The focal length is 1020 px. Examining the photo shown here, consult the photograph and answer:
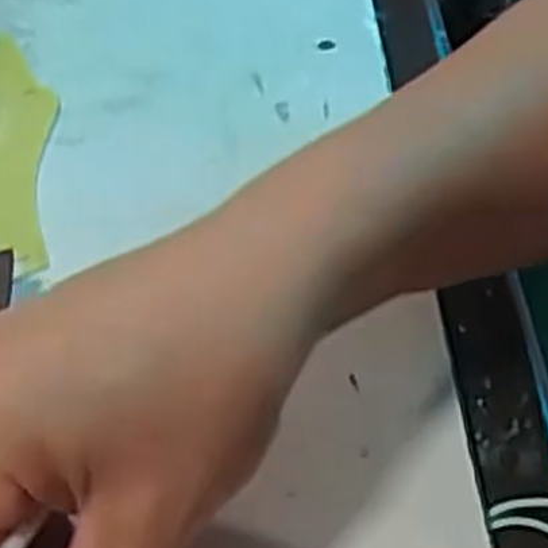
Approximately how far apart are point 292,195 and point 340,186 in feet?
0.040

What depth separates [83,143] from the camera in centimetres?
39.2

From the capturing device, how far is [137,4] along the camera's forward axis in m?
0.458

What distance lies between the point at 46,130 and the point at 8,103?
0.082 ft

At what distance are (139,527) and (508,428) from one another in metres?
0.145

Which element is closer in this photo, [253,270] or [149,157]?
[253,270]

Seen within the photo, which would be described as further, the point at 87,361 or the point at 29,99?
the point at 29,99

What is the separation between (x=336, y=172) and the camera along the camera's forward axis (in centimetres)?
25.1

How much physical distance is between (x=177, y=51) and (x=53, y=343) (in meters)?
0.240

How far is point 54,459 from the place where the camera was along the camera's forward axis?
0.217 m

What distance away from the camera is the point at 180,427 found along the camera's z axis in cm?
22.2

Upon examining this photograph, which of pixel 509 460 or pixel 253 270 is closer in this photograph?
pixel 253 270

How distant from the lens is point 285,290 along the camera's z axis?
232 millimetres

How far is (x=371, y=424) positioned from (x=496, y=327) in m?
0.070

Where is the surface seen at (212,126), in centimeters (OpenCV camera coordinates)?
(-2.4, -5.8, 39.9)

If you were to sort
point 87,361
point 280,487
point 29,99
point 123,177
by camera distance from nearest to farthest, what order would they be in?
point 87,361 < point 280,487 < point 123,177 < point 29,99

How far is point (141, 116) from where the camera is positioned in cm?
40.1

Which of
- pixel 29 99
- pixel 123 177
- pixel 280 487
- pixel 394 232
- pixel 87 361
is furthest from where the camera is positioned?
pixel 29 99

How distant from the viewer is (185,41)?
43.7cm

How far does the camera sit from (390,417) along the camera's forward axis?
1.037ft

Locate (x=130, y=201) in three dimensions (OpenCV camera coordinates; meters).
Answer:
(-0.052, -0.026, 0.362)

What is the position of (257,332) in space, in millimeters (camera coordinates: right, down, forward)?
(-4, 13, 228)
